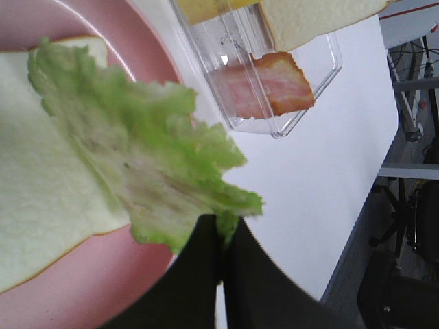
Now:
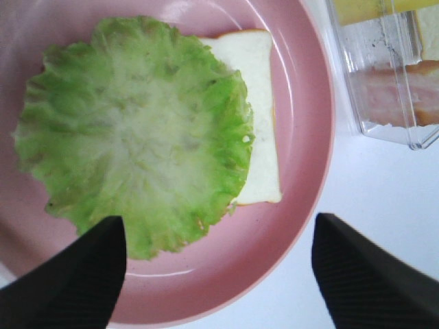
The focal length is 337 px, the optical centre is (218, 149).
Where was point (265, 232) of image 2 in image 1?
[143, 253]
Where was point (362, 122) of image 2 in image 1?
[229, 118]
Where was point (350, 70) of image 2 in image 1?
[209, 69]
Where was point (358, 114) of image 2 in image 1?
[225, 111]
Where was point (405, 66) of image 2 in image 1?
[252, 60]
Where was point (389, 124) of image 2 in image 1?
[252, 117]
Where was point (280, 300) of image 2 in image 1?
hidden
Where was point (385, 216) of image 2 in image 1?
[270, 204]
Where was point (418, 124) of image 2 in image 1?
[275, 114]
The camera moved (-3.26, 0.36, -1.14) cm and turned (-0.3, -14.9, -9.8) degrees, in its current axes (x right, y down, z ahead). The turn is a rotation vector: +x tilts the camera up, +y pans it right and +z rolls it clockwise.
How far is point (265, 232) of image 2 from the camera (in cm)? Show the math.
In image 1: (143, 253)
Lens distortion: small
With the camera's turn undone = (143, 253) rotated by (0.3, 14.9, 9.8) degrees = (216, 242)
Shift in x = 216 - 265 = -49 px
Pixels from centre = 216 - 218 = -2 px
Depth = (focal length * move right - pixels from centre * move ahead) / shift = (337 * (-3.26) - (-2) * (-1.14)) / (-49) = (-1098.62 - 2.28) / (-49) = -1100.9 / (-49) = 22.5 cm
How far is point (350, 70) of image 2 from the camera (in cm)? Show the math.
In image 1: (209, 69)
Lens distortion: small
With the camera's turn undone = (209, 69) rotated by (0.3, 14.9, 9.8) degrees = (312, 72)
Shift in x = 312 - 350 = -38 px
Pixels from centre = 312 - 218 = 94 px
Depth = (focal length * move right - pixels from centre * move ahead) / shift = (337 * (-3.26) - 94 * (-1.14)) / (-38) = (-1098.62 - (-107.16)) / (-38) = -991.46 / (-38) = 26.1 cm
